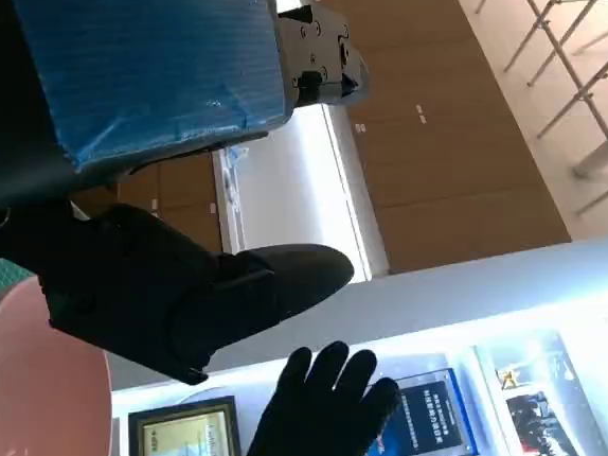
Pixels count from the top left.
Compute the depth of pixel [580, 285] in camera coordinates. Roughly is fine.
1.1 m.
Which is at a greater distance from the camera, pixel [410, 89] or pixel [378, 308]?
Pixel [410, 89].
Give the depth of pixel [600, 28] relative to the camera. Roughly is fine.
2.7 m.
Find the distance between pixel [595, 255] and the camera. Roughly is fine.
1.1 m.
